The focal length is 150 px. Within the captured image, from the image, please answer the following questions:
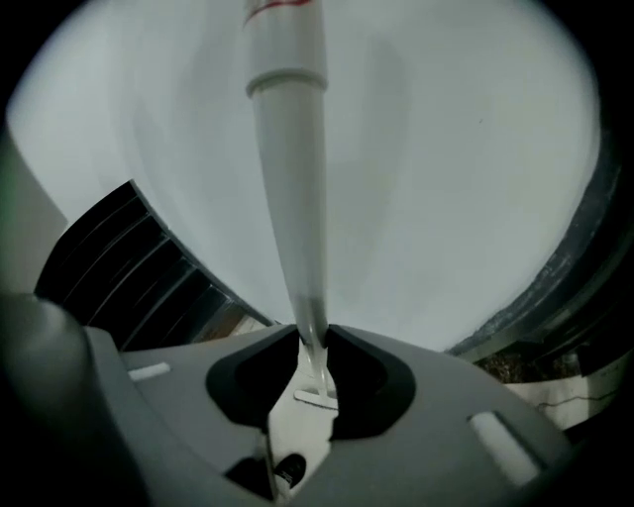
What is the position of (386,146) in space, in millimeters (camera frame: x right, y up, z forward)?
(51, 77, 90)

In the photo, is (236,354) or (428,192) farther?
(428,192)

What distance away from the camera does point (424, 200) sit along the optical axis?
0.324ft

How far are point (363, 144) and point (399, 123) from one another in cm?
3.1

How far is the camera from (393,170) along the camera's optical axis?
97mm

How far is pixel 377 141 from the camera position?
91 millimetres

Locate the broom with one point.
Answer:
(288, 197)

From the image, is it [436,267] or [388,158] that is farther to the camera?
[436,267]

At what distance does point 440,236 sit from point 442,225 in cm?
1.0

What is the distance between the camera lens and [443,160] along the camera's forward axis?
0.079 meters

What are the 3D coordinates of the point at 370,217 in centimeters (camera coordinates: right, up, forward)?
(4.6, 3.0, 12.4)

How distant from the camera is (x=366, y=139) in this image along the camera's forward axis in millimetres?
93

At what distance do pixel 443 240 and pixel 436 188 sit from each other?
0.045 metres

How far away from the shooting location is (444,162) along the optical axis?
0.079 meters

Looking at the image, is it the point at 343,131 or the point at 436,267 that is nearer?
the point at 343,131

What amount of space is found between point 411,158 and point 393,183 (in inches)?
0.91

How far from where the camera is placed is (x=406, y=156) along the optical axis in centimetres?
8.9

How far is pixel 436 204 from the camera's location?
3.79 inches
